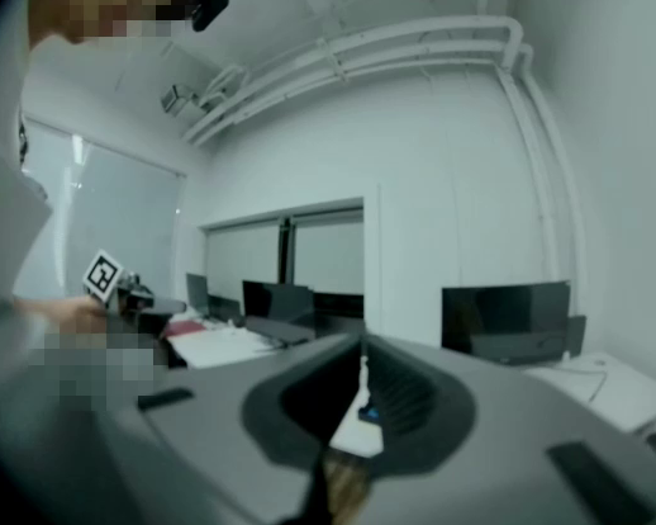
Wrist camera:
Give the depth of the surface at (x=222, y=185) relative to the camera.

2058 mm

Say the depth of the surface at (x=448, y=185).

941 mm

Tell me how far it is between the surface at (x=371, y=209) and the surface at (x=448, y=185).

505 mm

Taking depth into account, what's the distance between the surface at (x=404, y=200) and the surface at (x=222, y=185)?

2050 mm

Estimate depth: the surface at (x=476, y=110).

814 mm

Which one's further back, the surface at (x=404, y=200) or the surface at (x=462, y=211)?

The surface at (x=404, y=200)

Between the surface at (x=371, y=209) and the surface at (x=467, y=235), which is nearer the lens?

The surface at (x=467, y=235)

